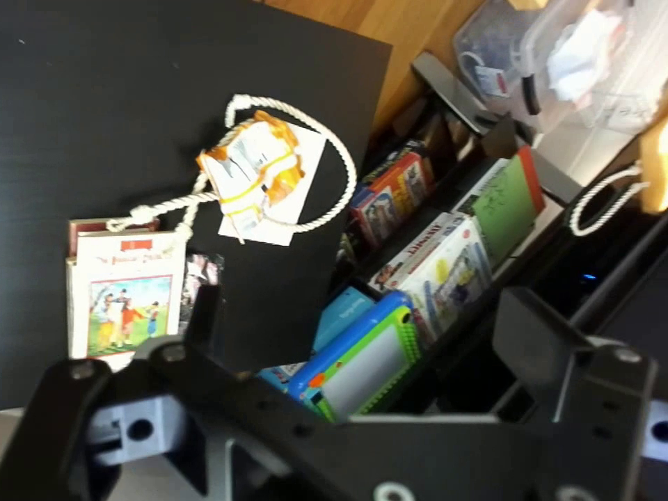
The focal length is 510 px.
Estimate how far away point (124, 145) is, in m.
0.61
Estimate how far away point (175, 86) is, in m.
0.62
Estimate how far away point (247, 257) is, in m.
0.77
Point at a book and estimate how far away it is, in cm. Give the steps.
Location: (129, 263)
Opposite edges: (72, 300), (180, 301)
Size in the image = sqrt((180 - 72)^2 + (301 - 300)^2) = 108 px
Physical size ≈ 13.6 cm
Depth = focal length * physical size / size in the image = 510 * 13.6 / 108 = 64.2 cm
